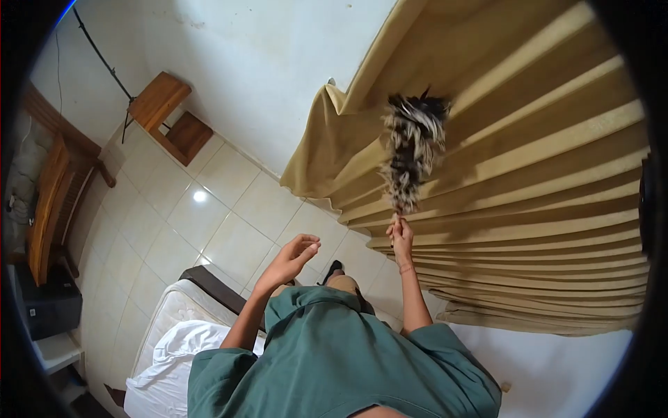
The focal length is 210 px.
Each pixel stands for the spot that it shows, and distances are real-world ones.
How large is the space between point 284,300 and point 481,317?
1.62 metres

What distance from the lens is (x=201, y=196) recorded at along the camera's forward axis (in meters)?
1.42

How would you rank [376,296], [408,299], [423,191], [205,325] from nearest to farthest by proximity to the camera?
[408,299], [423,191], [205,325], [376,296]

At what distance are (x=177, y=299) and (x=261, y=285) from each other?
792mm

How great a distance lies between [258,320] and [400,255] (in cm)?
40.4

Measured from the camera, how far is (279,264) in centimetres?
40.5

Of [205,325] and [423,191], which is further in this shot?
[205,325]

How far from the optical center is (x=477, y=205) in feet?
1.70

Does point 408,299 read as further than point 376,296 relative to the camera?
No

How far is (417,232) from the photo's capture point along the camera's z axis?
863 mm

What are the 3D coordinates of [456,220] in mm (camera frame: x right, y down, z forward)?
(447, 45, 668)

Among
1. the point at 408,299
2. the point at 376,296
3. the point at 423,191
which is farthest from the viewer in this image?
the point at 376,296

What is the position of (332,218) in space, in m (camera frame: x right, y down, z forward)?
(0.014, 0.082, 1.594)

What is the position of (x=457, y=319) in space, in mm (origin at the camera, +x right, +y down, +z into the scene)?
(1234, 1088, 1595)

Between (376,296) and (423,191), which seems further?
(376,296)

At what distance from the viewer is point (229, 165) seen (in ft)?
4.87

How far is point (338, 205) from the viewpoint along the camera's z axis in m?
1.50

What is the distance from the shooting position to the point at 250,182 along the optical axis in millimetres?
1499

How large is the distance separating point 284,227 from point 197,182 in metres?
0.78

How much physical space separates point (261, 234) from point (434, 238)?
1.10 metres

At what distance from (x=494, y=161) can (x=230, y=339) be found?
704 millimetres

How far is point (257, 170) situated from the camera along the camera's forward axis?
1.51m

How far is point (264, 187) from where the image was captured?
1498mm
